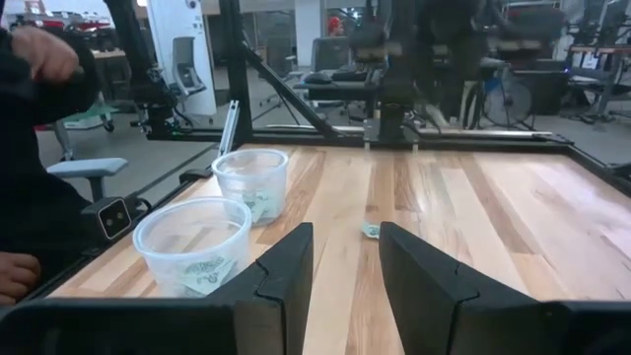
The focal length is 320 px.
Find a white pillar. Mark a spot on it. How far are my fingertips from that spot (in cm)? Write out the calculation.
Where the fingertips would meet: at (347, 233), depth ≈ 10.9 cm
White pillar: at (310, 23), depth ≈ 378.6 cm
Ahead = object depth - fingertip depth = 378.6 - 10.9 = 367.7 cm
Right of the fingertips ≈ -8.1 cm
Down from the fingertips ≈ -186.8 cm
Straight-line distance = √(ahead² + right² + down²) = √(367.7² + (-8.1)² + (-186.8)²) = 412.5 cm
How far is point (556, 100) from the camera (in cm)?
365.1
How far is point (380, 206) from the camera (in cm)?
49.3
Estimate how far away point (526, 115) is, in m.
3.666
